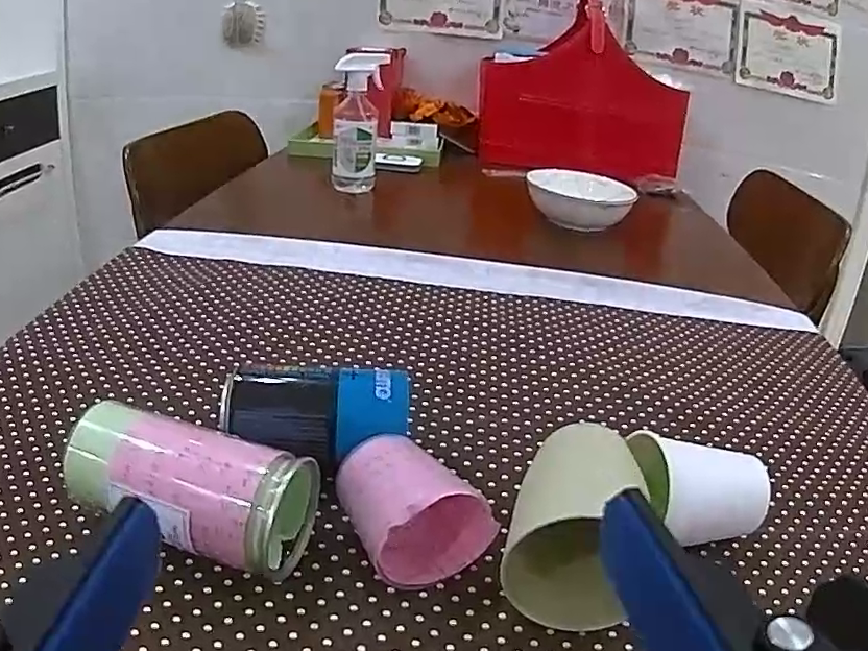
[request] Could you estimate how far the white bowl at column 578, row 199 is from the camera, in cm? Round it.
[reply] about 85 cm
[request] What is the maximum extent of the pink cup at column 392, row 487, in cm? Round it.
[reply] about 9 cm
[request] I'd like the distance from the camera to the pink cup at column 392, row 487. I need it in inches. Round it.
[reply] about 13 in
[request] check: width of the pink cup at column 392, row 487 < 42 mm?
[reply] no
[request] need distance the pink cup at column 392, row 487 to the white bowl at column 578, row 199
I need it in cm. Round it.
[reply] about 64 cm
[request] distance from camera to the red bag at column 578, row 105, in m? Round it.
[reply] about 1.14 m
